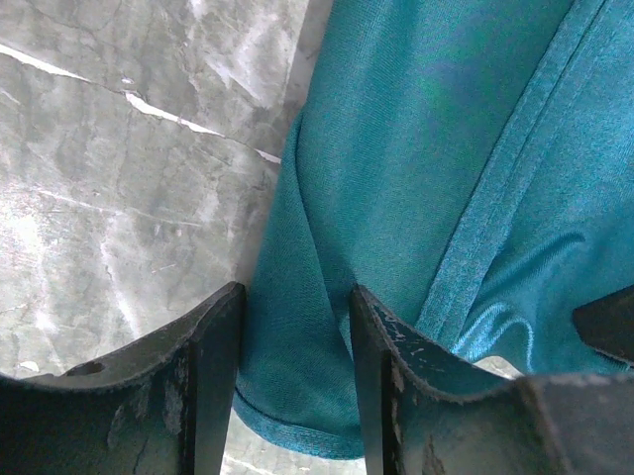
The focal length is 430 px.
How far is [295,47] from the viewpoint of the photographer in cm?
12.6

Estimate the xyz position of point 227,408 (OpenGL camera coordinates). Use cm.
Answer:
(-2.3, -4.4, -10.8)

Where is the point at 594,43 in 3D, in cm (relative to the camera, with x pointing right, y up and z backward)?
(8.7, 6.1, -13.4)

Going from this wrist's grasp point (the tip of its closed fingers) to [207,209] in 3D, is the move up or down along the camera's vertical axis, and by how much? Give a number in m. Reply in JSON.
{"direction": "up", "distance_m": 0.028}

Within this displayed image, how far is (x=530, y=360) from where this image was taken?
6.39 inches

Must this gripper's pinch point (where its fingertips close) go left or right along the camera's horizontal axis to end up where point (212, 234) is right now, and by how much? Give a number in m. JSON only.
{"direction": "left", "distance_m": 0.027}

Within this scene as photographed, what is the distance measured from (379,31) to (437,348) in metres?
0.086

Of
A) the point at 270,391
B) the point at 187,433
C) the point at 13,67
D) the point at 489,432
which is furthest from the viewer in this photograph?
the point at 270,391

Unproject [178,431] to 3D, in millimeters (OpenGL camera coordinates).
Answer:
(-24, -34, -74)

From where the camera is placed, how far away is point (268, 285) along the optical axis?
5.24 inches

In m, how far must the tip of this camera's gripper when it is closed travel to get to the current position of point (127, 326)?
0.061

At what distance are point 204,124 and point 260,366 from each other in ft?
0.257

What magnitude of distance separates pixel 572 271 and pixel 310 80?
0.117 metres

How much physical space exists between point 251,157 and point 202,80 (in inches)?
1.05

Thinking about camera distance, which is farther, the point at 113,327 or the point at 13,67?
the point at 113,327

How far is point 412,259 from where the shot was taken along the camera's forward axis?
0.490 feet

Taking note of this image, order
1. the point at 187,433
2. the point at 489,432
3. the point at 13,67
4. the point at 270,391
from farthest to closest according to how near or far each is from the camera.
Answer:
the point at 270,391
the point at 13,67
the point at 187,433
the point at 489,432

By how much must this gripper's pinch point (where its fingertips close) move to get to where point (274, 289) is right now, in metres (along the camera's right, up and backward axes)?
(-0.006, 0.002, 0.016)

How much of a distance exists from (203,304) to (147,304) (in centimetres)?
4.1

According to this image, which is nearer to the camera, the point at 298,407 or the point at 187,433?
the point at 187,433

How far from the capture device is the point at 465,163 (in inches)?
5.64

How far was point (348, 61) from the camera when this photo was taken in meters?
0.119

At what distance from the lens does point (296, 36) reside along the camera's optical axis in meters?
0.125

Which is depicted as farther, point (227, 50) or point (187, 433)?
point (227, 50)

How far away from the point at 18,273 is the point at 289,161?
0.095m

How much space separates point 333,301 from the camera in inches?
5.52

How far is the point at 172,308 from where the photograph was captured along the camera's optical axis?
15.0 cm
